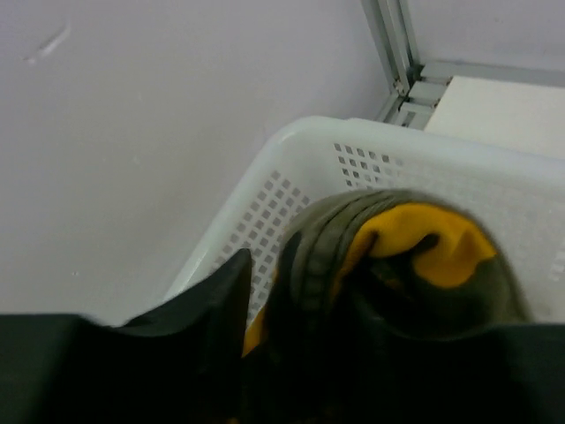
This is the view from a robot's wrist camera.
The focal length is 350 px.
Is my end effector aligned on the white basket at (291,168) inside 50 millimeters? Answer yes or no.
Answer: no
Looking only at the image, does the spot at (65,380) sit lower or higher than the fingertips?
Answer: lower
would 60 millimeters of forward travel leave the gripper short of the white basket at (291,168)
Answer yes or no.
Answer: yes
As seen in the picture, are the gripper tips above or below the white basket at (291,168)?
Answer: below
